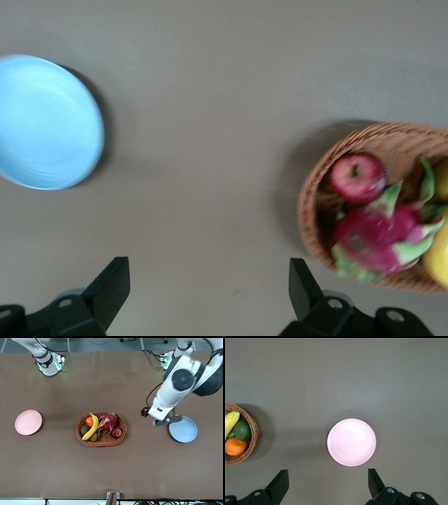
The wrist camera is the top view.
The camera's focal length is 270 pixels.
> Any idea how wide the apple at (358,177) is?
(1) 1 inch (2) 2 inches (3) 3 inches (4) 5 inches
3
> What depth would a depth sensor at the camera report for the blue plate at (45,122)?
(1) 5 inches (2) 16 inches (3) 9 inches
2
